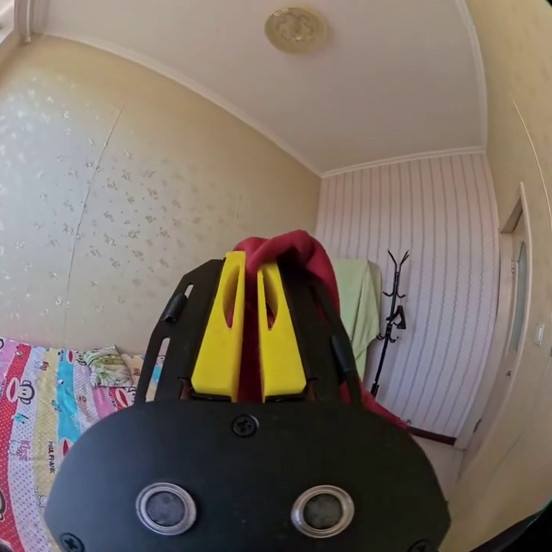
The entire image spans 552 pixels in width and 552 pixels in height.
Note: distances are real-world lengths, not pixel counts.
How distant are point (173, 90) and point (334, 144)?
2061mm

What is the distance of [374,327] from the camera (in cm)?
231.8

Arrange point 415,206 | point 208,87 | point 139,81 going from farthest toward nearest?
1. point 415,206
2. point 208,87
3. point 139,81

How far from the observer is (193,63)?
1.324m

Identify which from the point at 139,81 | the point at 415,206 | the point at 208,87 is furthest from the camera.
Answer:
the point at 415,206

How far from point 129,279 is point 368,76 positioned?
2.797 metres

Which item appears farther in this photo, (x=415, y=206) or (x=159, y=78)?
(x=415, y=206)

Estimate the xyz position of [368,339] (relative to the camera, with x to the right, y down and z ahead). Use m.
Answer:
(1.031, 0.714, 2.295)

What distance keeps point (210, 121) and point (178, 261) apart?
4.942 feet

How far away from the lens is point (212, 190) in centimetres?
201.3

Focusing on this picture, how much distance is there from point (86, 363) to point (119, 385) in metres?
0.379

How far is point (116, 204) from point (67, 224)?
43.3cm

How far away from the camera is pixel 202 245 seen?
2023mm

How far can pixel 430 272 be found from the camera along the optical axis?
2.225m

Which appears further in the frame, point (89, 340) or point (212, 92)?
point (212, 92)

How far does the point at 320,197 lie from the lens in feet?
11.017

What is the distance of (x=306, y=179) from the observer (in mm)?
3084

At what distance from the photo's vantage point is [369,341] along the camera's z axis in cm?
228.6

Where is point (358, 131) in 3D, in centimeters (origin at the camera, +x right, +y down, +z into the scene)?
(104.2, -169.6, 216.7)

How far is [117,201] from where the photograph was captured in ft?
4.545

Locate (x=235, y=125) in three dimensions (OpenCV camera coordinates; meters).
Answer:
(-0.428, -1.706, 2.075)

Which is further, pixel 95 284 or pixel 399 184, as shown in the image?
pixel 399 184

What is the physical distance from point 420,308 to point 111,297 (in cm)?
311.9
